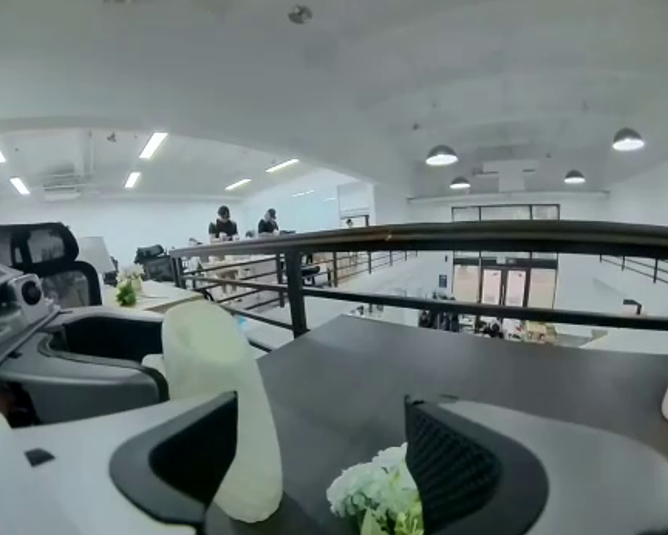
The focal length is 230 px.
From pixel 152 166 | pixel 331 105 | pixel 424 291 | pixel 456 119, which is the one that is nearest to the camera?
pixel 331 105

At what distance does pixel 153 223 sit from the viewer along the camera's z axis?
5436 millimetres

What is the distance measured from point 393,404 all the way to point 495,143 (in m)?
6.502

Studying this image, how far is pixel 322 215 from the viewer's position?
5926mm

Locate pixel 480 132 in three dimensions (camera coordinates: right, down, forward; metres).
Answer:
(3.188, -2.944, 4.310)

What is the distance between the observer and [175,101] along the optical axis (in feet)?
5.743

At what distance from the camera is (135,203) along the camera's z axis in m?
4.972

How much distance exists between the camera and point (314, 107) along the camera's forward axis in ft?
10.285

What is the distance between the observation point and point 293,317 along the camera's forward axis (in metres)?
1.022

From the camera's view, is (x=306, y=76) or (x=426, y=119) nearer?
(x=306, y=76)

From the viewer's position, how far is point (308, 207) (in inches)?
239.53

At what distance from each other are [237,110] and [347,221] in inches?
150.36

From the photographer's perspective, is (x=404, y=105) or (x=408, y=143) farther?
(x=408, y=143)

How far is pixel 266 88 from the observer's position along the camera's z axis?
97.57 inches

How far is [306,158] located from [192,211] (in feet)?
15.855

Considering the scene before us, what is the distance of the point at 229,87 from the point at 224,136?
593 millimetres

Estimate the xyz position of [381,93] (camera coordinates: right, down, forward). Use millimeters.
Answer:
(840, -2967, 3488)

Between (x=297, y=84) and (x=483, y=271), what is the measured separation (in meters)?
7.409

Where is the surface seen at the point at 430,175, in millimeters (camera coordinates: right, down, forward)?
(2751, -2615, 6239)

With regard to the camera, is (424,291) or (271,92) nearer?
(271,92)

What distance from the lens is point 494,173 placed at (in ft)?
16.649

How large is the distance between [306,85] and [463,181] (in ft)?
14.893

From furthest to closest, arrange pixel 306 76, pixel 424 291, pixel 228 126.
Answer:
pixel 424 291 → pixel 306 76 → pixel 228 126
